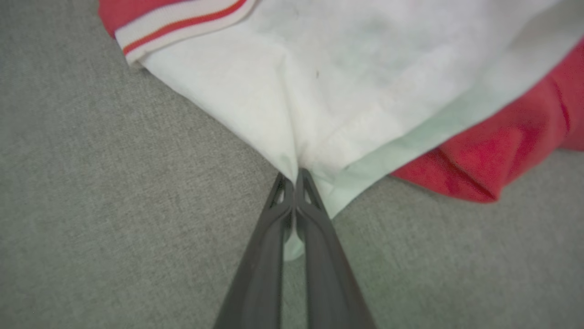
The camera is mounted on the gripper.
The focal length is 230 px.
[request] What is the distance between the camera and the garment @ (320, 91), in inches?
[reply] ~3.9 in
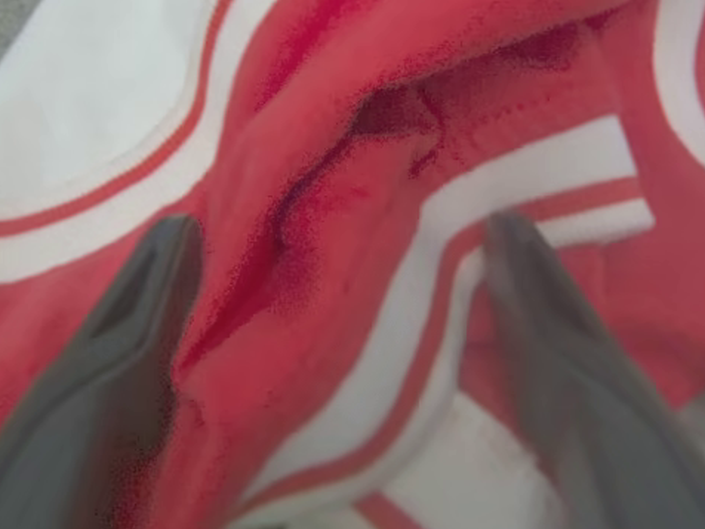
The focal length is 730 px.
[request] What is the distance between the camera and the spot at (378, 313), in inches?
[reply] ~3.3 in
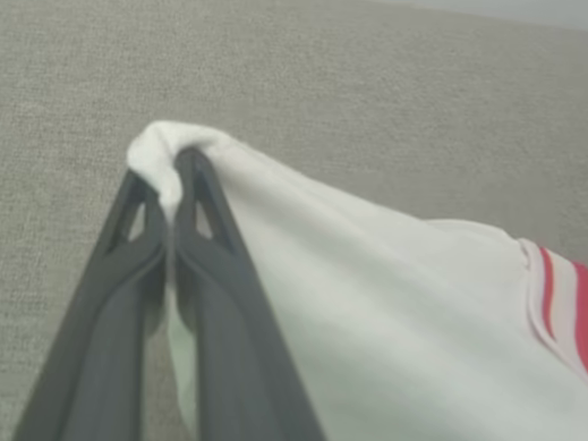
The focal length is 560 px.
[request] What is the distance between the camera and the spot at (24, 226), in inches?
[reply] ~7.5 in
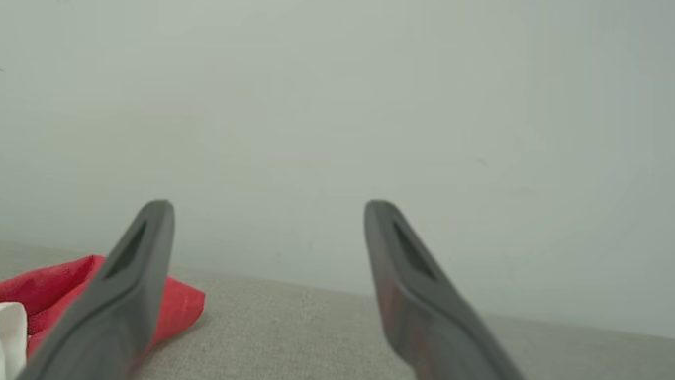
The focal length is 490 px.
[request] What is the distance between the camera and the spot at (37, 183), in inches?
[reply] ~23.9 in
